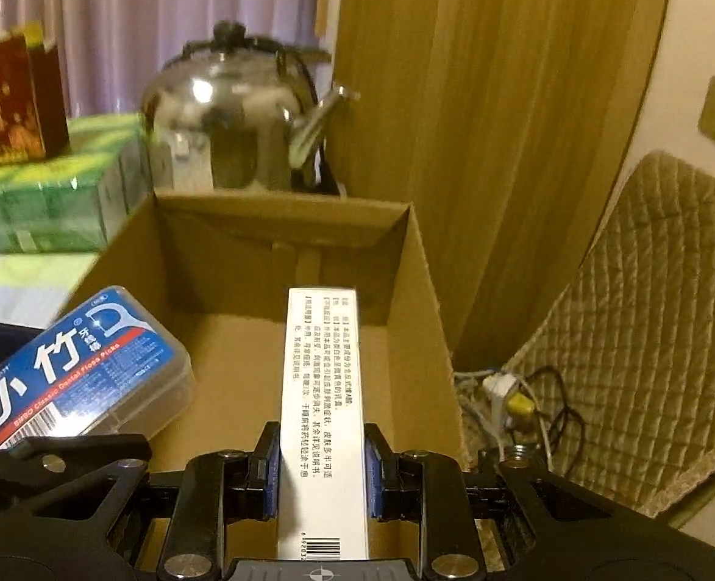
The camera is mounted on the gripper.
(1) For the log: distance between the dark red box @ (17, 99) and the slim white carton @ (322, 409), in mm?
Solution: 532 mm
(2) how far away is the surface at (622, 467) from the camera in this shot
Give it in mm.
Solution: 509 mm
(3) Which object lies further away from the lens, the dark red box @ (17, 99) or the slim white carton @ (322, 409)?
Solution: The dark red box
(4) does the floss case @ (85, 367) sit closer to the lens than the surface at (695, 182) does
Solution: Yep
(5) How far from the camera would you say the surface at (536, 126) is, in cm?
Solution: 64.1 cm
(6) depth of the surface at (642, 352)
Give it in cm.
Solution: 53.3 cm
